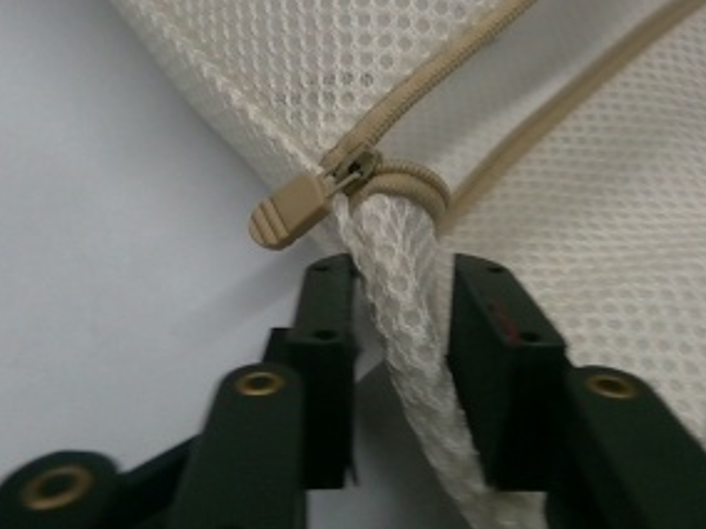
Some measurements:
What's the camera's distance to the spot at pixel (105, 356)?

about 121 mm

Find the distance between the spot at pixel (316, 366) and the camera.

about 74 mm

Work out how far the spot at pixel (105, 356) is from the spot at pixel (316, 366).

about 70 mm

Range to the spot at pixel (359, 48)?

about 103 mm

